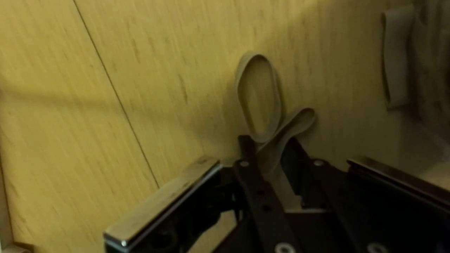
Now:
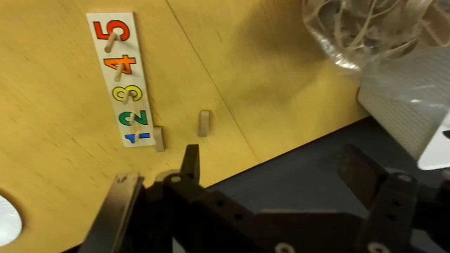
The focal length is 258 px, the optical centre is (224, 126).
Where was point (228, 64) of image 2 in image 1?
[190, 146]
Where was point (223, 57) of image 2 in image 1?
[179, 128]
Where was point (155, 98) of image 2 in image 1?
[16, 184]
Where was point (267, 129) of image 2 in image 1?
out of view
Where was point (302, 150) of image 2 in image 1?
out of view
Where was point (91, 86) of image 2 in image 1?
out of view
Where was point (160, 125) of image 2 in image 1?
[26, 240]
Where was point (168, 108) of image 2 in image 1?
[45, 209]
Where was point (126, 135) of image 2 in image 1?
out of view
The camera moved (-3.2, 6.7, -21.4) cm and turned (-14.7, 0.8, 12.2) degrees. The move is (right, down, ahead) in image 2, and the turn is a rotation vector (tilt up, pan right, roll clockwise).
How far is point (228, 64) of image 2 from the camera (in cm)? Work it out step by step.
Same point in image 1: (190, 146)
Lens distortion: small
With the camera's turn undone = (190, 146) rotated by (14.7, -0.8, -12.2) degrees = (184, 87)
Shift in x = 184 - 228 = -44 px
Pixels from centre = 184 - 224 = -40 px
Depth = (focal length * move right - pixels from centre * move ahead) / shift = (258 * (-3.2) - (-40) * (-21.4)) / (-44) = (-825.6 - 856) / (-44) = -1681.6 / (-44) = 38.2 cm
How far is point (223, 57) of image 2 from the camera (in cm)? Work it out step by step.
Same point in image 1: (179, 128)
Lens distortion: small
With the camera's turn undone = (179, 128) rotated by (14.7, -0.8, -12.2) degrees = (168, 71)
Shift in x = 168 - 223 = -55 px
Pixels from centre = 168 - 224 = -56 px
Depth = (focal length * move right - pixels from centre * move ahead) / shift = (258 * (-3.2) - (-56) * (-21.4)) / (-55) = (-825.6 - 1198.4) / (-55) = -2024 / (-55) = 36.8 cm
